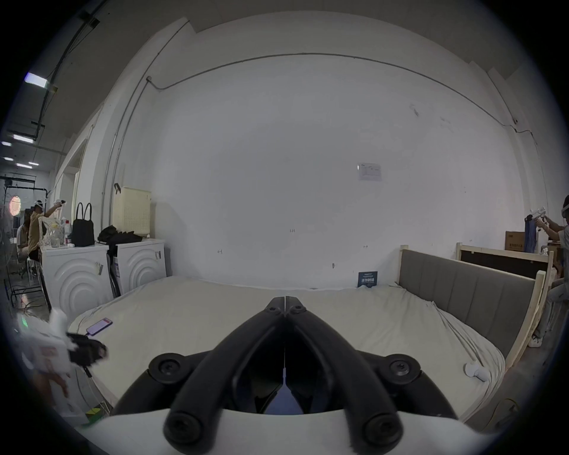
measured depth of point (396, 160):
1.26 m
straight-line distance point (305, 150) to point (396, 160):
0.86 m
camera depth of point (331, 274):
1.32 m
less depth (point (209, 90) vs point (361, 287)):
point (361, 287)
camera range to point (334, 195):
1.33 m
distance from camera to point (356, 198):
1.31 m
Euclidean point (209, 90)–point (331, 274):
2.50 m
